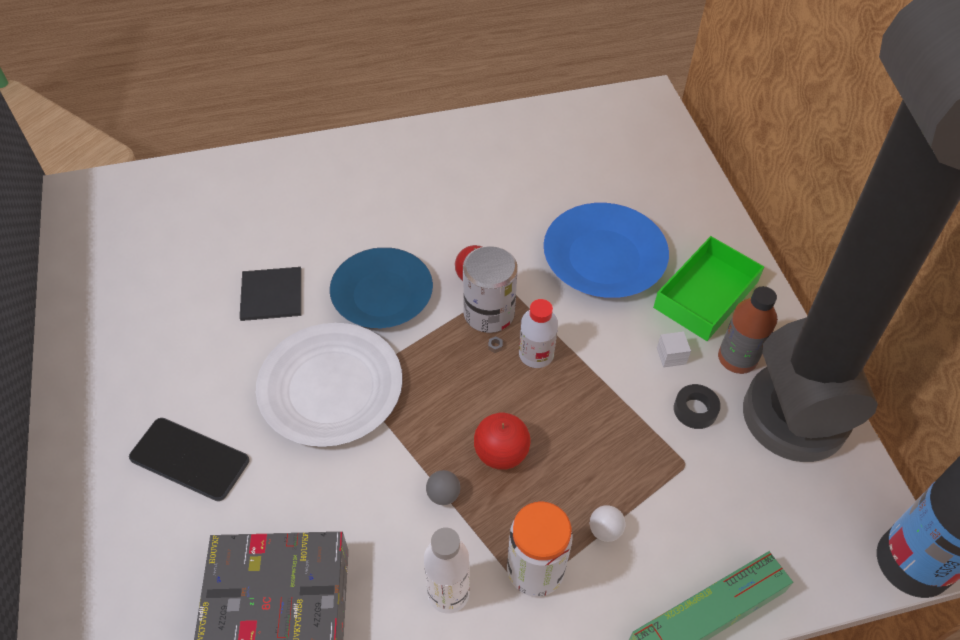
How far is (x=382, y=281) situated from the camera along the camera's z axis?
1307 mm

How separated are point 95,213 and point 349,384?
0.54m

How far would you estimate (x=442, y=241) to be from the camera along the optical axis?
1.36 metres

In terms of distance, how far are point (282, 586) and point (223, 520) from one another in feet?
0.51

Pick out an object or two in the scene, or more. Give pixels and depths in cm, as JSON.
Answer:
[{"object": "can", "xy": [489, 288], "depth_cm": 116.9}]

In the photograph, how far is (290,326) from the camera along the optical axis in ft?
4.14

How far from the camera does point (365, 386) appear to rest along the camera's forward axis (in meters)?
1.20

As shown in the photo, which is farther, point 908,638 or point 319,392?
point 908,638

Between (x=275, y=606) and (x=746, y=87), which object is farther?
(x=746, y=87)

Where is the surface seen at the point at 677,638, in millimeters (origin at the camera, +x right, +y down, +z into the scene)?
(218, 352, 972)

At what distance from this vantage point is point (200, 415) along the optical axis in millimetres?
1175

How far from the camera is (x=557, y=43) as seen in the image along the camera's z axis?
2.70 meters

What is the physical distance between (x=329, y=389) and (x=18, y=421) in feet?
1.30

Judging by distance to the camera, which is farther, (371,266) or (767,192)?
(767,192)

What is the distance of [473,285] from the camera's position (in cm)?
117.6

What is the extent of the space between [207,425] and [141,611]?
24.8 cm

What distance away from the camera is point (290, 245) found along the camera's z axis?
1.35 metres

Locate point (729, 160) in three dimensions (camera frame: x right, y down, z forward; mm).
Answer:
(435, -278, 1533)
